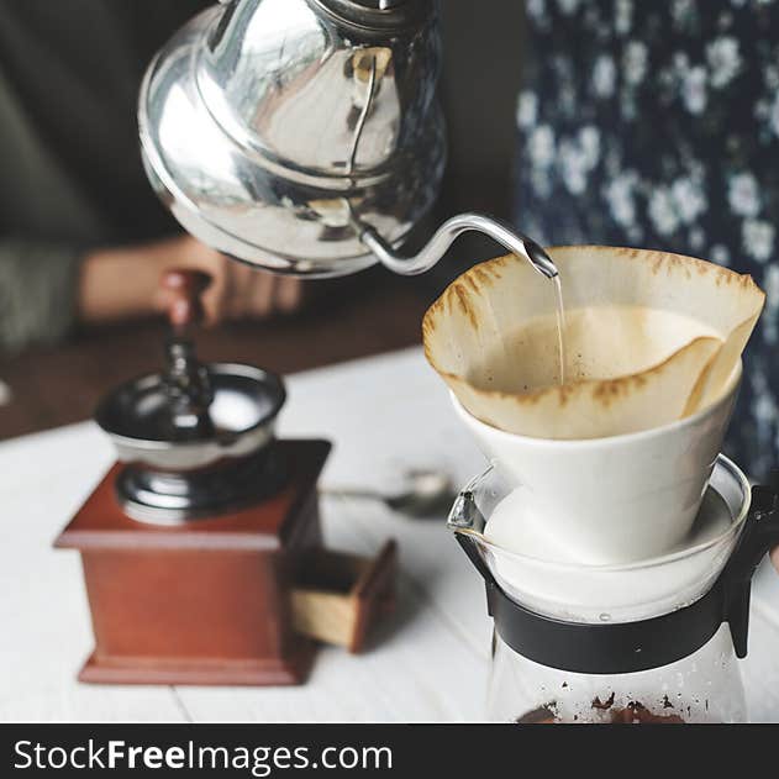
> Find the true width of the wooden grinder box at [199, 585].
Something like 118 mm.
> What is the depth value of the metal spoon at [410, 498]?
That's 921 mm.
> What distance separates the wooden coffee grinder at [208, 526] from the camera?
Close to 781 mm.
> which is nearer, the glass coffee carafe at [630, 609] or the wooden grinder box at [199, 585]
The glass coffee carafe, it seems.
